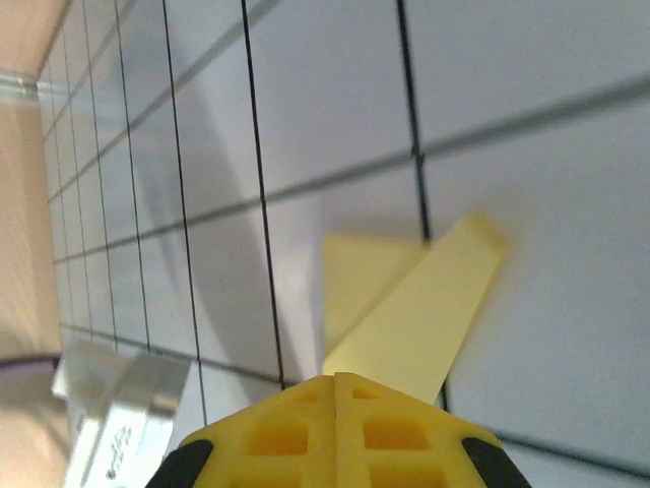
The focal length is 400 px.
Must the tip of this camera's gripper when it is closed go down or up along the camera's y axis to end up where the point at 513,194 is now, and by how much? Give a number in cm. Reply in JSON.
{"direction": "up", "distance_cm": 5.1}

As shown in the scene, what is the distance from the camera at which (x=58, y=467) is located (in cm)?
69.6

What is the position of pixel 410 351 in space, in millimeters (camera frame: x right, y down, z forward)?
(34, 40, 156)

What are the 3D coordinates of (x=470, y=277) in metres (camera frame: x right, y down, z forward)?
(0.050, 0.010, 0.137)

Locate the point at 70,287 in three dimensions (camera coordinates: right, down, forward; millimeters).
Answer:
(-369, 56, 578)

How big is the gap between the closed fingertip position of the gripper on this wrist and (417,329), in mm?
69

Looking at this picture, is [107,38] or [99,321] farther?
[99,321]

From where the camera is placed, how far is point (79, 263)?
1.738ft

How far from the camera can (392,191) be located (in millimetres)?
158

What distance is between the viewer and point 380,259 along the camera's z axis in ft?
0.539

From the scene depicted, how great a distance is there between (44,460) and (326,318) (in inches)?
30.16

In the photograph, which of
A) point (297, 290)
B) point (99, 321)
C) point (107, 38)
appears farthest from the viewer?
point (99, 321)

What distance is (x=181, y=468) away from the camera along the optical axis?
0.057 m

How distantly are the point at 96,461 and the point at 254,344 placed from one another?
10.4cm

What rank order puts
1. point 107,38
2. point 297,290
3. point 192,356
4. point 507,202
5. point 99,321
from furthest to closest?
1. point 99,321
2. point 107,38
3. point 192,356
4. point 297,290
5. point 507,202

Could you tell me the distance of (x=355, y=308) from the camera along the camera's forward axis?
176 millimetres

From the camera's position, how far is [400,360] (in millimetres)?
160

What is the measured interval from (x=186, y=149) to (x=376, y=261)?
0.184 m

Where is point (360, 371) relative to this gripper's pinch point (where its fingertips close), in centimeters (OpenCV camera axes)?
(1.3, 2.0, 8.3)

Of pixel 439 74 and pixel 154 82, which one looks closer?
pixel 439 74

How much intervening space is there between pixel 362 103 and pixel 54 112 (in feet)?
1.987

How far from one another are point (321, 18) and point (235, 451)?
180 mm

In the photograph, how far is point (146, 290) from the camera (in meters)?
0.358

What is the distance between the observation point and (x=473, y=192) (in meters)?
0.134

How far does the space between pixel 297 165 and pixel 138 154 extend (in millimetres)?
218

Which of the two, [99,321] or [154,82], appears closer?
[154,82]

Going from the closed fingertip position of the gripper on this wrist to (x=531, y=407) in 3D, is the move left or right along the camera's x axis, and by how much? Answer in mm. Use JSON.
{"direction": "right", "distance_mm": 63}
